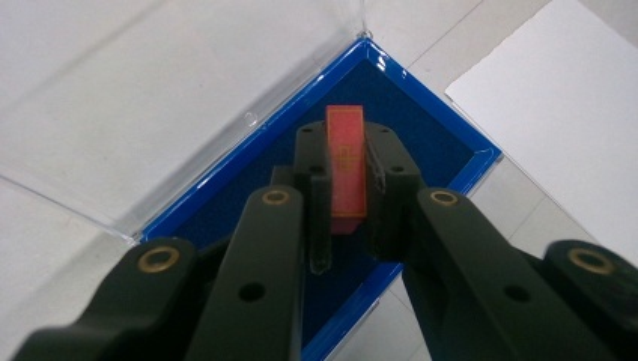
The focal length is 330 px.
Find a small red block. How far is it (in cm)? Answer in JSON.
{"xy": [343, 116], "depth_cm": 11.0}
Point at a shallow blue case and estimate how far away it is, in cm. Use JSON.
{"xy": [364, 78], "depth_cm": 14.8}
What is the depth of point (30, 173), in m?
0.144
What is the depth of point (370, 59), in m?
0.150
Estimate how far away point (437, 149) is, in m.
0.142
